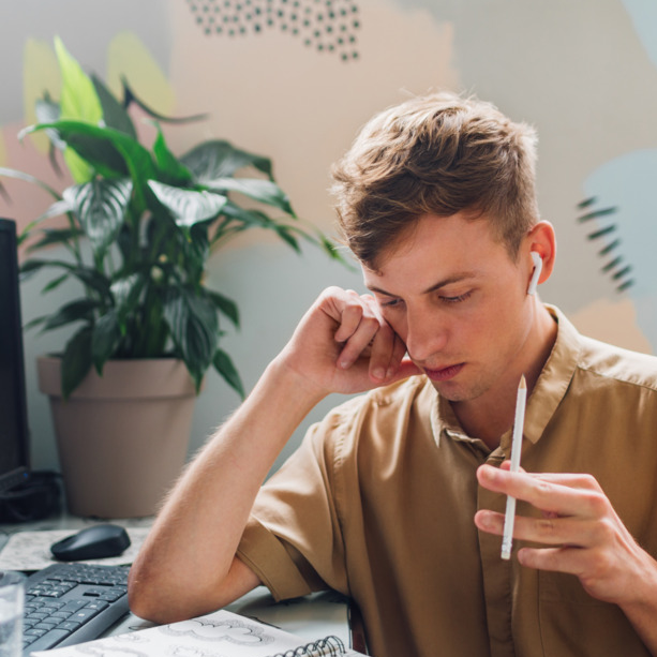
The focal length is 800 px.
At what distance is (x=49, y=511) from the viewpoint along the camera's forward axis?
157 centimetres

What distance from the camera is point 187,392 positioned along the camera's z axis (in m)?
1.58

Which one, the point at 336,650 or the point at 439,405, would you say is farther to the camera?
the point at 439,405

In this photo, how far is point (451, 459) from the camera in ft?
3.65

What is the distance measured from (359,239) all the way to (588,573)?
0.48 metres

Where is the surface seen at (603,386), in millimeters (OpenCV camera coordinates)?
(363, 76, 1051)

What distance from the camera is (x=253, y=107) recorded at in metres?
1.80

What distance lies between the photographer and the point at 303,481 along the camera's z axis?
1.12 metres

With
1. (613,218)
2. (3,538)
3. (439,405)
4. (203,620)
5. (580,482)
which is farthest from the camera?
(613,218)

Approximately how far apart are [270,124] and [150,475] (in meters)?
0.81

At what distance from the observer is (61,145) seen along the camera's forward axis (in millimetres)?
1538

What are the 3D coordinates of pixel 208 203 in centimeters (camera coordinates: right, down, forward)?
(-21, -22, 144)

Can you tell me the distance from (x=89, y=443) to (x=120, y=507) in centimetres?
14

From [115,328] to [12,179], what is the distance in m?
0.58

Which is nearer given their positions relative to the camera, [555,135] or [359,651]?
[359,651]

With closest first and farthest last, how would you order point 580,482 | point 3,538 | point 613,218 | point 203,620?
point 580,482, point 203,620, point 3,538, point 613,218

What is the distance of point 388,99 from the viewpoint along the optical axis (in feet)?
5.90

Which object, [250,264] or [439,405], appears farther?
[250,264]

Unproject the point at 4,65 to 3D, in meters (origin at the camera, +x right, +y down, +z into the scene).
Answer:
(-0.72, -0.59, 1.82)

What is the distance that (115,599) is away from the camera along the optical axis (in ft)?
3.33

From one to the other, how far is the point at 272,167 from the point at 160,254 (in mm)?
345

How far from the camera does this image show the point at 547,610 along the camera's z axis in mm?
997

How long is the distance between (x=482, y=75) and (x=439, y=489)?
1.06 m
